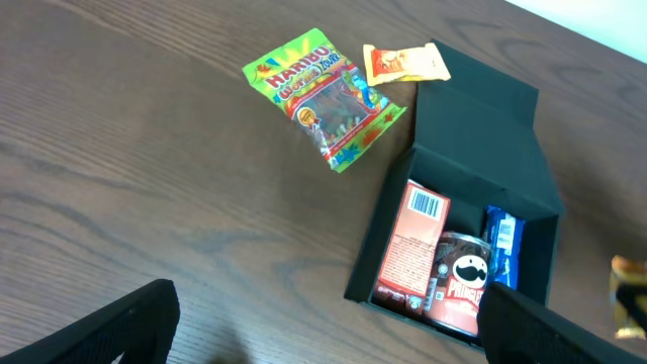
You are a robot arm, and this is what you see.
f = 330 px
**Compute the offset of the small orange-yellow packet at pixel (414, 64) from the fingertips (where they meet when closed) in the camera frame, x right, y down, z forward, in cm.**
[12.8, -20.4, 37.6]

